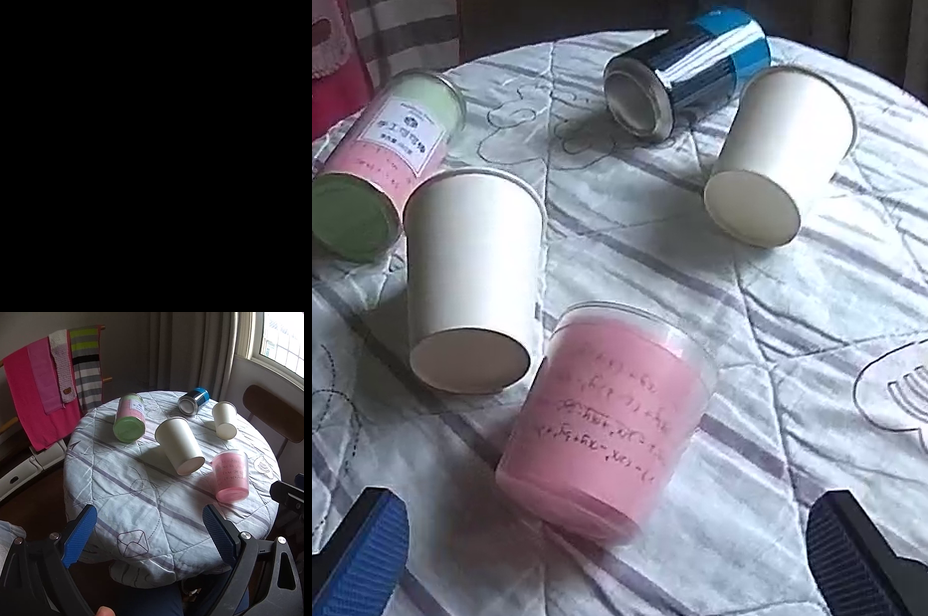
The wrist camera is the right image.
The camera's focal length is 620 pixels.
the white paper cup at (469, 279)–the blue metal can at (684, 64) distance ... 8.3 inches
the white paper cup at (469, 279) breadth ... 2.4 inches
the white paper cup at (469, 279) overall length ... 4.1 inches
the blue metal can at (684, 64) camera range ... 14.0 inches
